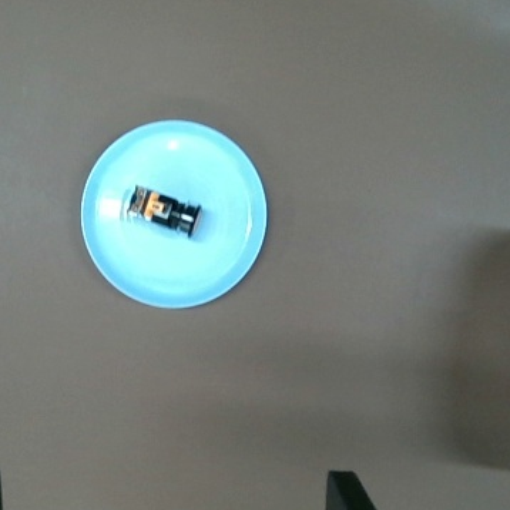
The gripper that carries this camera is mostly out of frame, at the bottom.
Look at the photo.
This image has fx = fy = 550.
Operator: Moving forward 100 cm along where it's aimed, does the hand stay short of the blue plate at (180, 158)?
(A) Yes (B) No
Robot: B
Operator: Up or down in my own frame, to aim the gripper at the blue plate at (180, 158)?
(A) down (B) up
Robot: B
